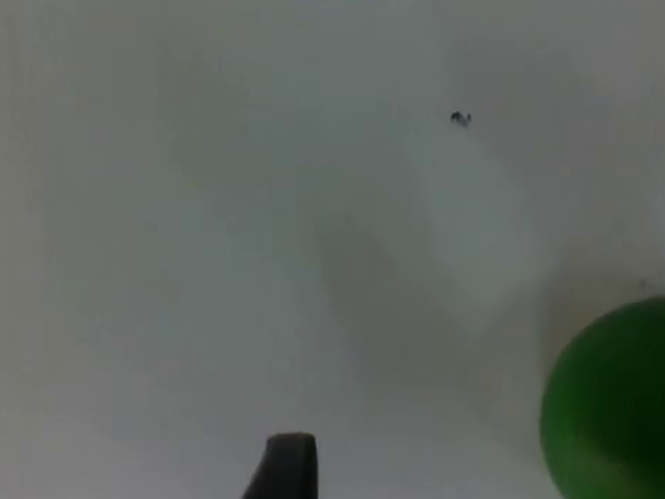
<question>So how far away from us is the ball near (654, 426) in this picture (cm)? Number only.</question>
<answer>13</answer>
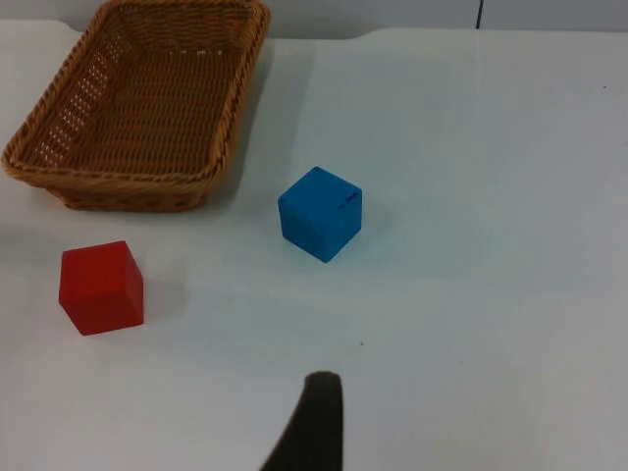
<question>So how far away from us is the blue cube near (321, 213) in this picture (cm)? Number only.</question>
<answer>47</answer>
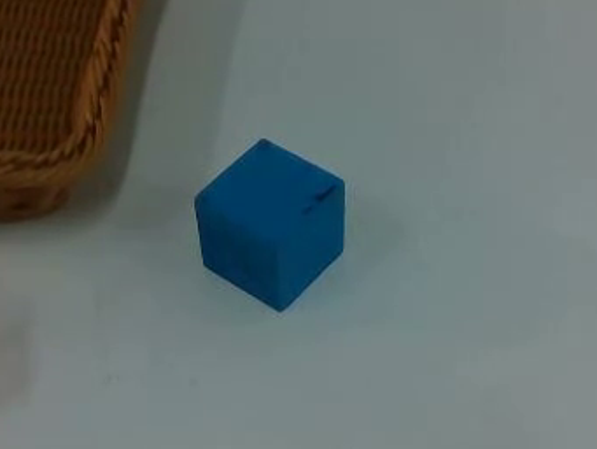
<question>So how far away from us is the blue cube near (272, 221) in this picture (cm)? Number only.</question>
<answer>47</answer>
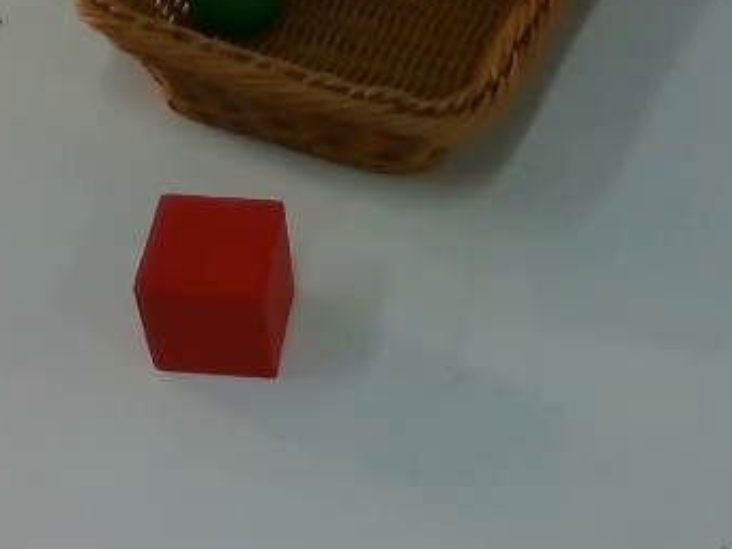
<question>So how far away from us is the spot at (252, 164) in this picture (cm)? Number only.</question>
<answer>57</answer>
